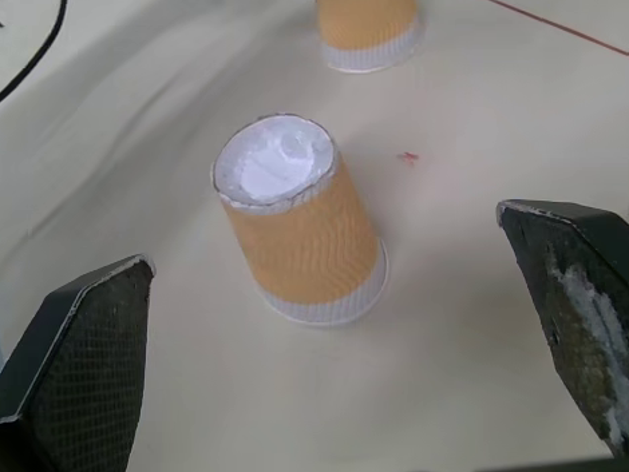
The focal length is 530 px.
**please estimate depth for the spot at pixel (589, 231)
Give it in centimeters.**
7.5 cm

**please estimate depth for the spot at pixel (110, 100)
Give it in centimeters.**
39.4 cm

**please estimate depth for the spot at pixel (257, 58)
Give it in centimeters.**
39.1 cm

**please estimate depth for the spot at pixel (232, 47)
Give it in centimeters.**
40.6 cm

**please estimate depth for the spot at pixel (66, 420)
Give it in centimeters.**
6.4 cm

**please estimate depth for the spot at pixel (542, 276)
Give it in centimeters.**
8.9 cm

